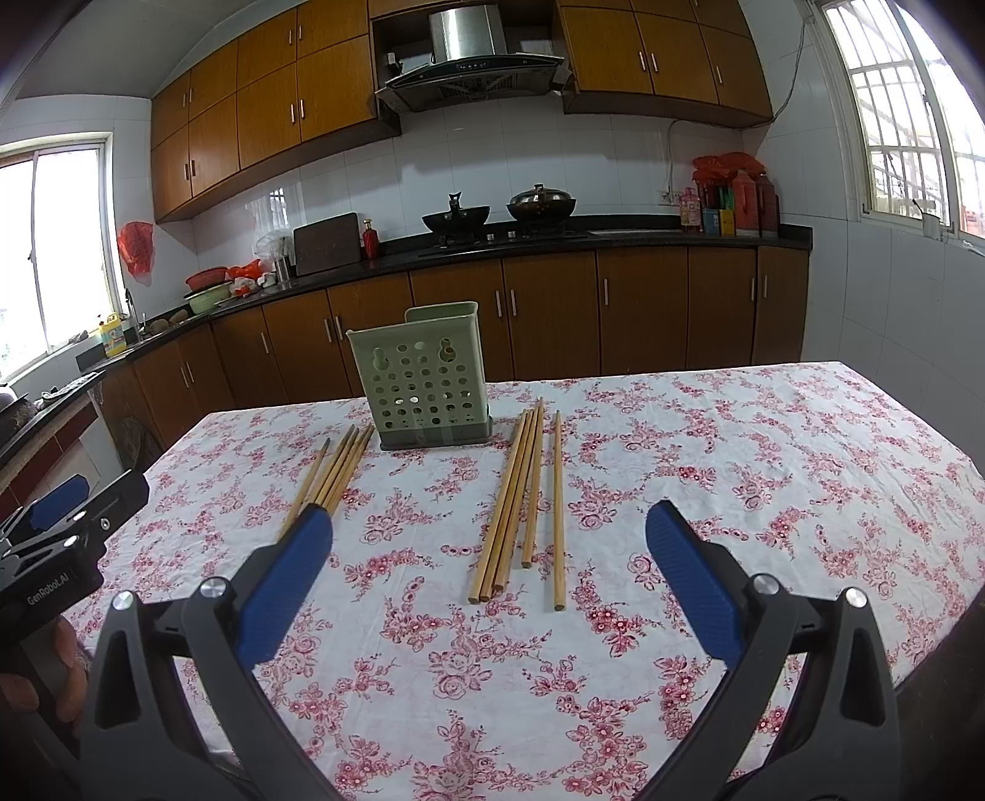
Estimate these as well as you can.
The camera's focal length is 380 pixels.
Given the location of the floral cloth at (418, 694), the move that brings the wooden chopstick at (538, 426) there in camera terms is 9.7 cm left, 14.3 cm down and 25.7 cm back.
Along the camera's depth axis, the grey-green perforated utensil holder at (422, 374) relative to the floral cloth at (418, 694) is farther.
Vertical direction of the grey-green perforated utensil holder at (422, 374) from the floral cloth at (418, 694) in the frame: up
